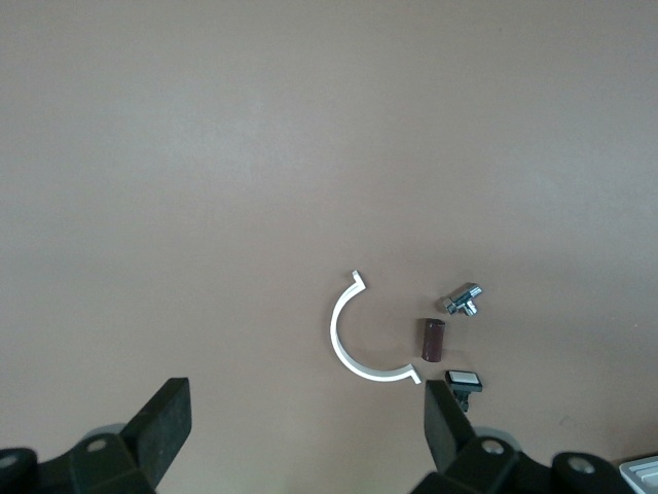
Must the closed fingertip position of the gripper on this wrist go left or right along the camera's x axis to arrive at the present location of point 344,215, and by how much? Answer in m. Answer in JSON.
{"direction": "right", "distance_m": 0.030}

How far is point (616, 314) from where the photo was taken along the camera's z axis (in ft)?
1.979

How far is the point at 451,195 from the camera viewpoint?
0.591 m

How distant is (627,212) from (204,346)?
2.227 ft

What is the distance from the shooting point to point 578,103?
1.852 feet

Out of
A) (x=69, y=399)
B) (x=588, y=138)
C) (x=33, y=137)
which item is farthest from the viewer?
(x=69, y=399)

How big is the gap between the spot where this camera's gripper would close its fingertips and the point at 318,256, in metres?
0.453

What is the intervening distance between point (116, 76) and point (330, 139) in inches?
13.19

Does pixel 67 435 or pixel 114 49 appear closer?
pixel 114 49

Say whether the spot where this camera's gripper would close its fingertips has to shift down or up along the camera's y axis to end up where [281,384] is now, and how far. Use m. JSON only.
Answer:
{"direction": "down", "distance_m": 0.153}

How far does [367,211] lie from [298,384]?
0.298 metres

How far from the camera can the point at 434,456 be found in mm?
138

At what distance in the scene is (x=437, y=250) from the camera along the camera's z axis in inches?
23.75

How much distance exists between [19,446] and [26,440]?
0.054 feet

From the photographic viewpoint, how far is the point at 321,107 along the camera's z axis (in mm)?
583

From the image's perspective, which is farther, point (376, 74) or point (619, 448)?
point (619, 448)

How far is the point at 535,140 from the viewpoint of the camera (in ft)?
1.885

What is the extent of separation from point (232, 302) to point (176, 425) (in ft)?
1.643

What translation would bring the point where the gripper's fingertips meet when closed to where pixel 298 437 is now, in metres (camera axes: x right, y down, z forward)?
(-0.045, 0.245, 0.491)

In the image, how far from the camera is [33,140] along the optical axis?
0.612 meters

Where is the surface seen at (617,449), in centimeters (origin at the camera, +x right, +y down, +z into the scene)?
(45.9, 31.8, 63.7)

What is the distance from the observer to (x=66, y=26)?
1.924ft

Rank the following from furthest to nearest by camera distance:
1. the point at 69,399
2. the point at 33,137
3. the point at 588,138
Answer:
1. the point at 69,399
2. the point at 33,137
3. the point at 588,138

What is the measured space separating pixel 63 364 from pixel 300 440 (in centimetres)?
41.6

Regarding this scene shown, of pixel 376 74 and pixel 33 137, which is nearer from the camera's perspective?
pixel 376 74

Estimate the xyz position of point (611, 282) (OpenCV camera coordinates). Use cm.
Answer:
(42.2, 4.7, 59.7)

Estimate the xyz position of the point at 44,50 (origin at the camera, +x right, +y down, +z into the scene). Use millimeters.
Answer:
(-431, -300, 593)
